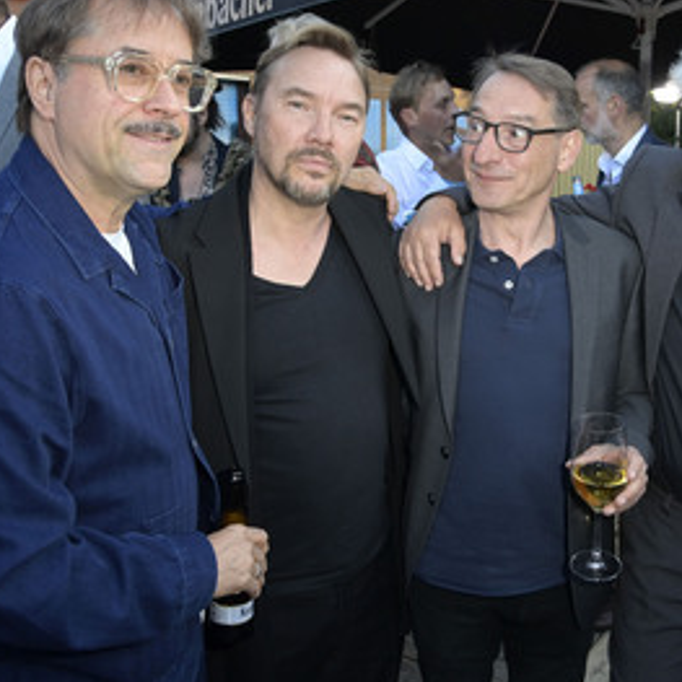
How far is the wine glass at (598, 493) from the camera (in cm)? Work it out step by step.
Edge pixels: (600, 412), (598, 584)
Real size: about 22.9 cm
Size in the image = sqrt((600 - 598)^2 + (584 - 412)^2) = 172 px
Focal length: about 780 px
Depth = focal length * real size / size in the image = 780 * 22.9 / 172 = 103.8 cm
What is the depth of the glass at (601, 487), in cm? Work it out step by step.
Edge pixels: (600, 412), (598, 584)
Real size: about 22.9 cm
Size in the image = sqrt((600 - 598)^2 + (584 - 412)^2) = 172 px
Depth = focal length * real size / size in the image = 780 * 22.9 / 172 = 103.8 cm
